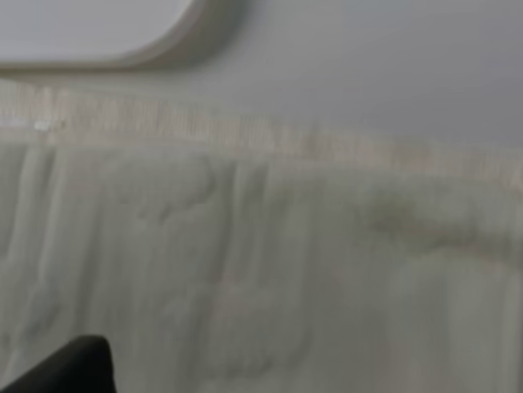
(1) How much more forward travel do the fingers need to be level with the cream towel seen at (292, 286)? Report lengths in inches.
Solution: 3.6 inches
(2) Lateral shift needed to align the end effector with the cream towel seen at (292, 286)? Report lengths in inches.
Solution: left: 0.7 inches
